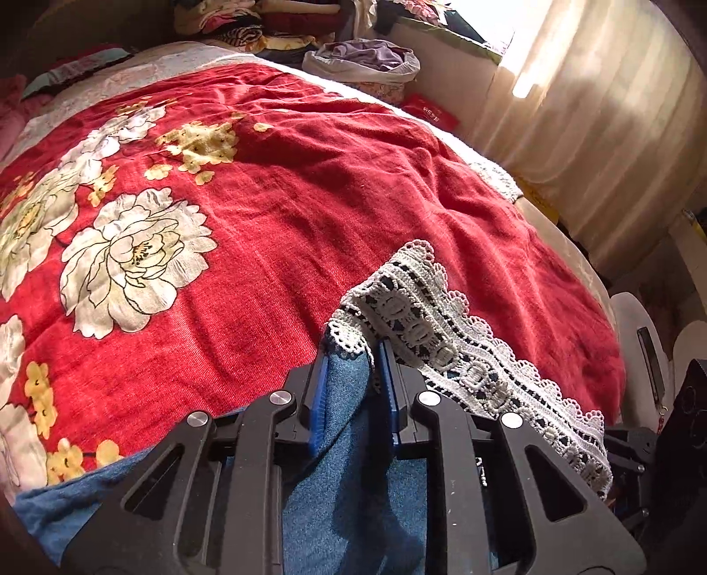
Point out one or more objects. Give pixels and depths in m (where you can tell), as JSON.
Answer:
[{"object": "red packet", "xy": [431, 113], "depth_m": 1.220}, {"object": "white lace hem", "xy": [442, 336]}, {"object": "red flowered bedspread", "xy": [309, 177], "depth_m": 0.178}]

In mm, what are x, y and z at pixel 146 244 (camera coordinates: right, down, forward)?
(-123, -22, 128)

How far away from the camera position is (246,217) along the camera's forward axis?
0.156 metres

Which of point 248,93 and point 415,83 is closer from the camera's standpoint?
point 248,93

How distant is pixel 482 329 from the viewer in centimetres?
13.0

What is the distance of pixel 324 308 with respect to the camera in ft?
0.430

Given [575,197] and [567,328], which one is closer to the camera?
[567,328]

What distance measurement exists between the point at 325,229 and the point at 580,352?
226mm

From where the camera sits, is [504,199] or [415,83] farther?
[415,83]

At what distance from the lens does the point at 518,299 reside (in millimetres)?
161

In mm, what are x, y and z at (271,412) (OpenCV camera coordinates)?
(-23, 38, 70)

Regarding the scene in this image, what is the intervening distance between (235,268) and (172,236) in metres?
0.050

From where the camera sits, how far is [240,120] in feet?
0.640

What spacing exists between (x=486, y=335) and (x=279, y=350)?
0.339 ft

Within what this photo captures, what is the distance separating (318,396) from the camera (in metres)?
0.081

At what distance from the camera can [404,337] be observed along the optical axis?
118mm

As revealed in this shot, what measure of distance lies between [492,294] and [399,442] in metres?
0.128

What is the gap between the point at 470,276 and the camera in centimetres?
16.8
